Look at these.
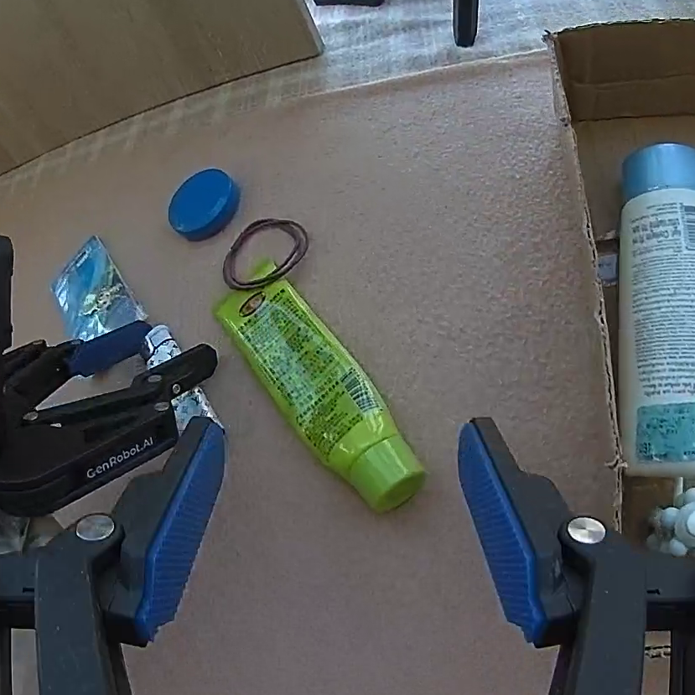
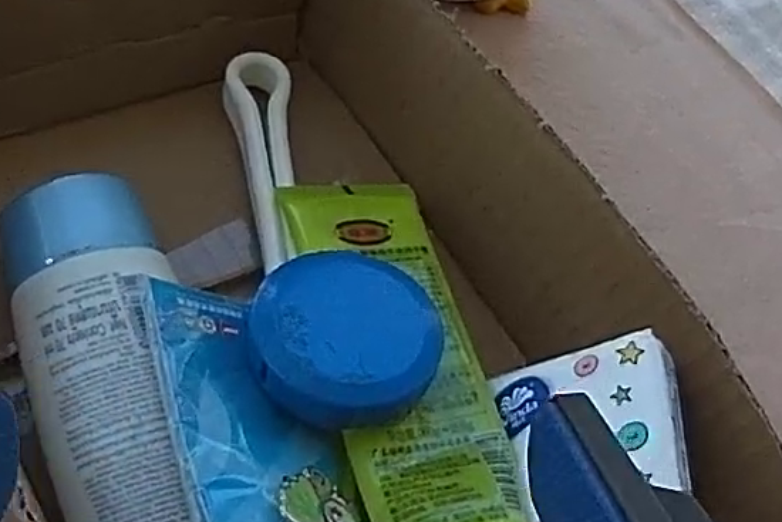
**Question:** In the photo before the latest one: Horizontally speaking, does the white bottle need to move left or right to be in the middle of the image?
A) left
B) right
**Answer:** A)

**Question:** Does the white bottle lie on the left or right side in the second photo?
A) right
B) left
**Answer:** B)

